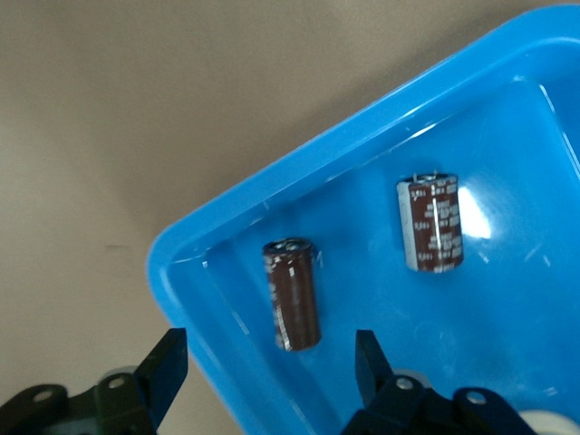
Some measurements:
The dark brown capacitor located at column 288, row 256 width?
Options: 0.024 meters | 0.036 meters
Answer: 0.024 meters
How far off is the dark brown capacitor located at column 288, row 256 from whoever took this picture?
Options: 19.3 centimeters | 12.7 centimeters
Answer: 19.3 centimeters
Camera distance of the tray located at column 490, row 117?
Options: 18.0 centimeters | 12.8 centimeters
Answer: 18.0 centimeters
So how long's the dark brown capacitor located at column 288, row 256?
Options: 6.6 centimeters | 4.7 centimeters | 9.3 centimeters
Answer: 6.6 centimeters
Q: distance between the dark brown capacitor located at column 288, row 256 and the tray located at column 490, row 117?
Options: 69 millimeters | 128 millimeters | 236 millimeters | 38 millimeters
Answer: 128 millimeters
